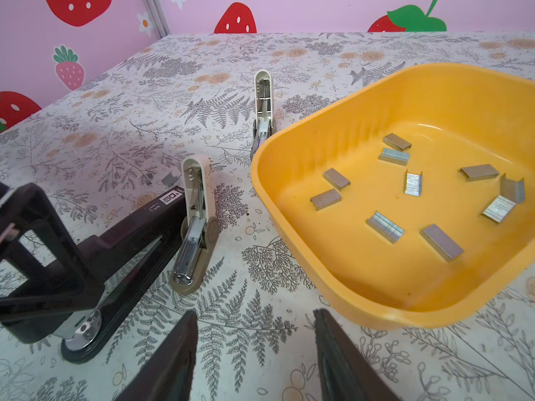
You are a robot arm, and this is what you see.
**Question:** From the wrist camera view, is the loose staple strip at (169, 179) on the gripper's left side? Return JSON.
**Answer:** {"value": true}

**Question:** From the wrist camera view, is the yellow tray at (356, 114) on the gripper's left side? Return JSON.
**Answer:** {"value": false}

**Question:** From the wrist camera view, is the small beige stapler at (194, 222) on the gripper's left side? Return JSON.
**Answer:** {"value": true}

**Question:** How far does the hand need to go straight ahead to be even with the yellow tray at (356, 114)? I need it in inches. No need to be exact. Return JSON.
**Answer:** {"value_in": 7}

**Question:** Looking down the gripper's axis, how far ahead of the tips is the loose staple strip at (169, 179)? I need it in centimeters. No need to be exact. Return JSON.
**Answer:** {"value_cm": 21}

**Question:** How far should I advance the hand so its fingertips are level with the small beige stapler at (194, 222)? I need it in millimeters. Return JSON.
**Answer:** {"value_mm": 116}

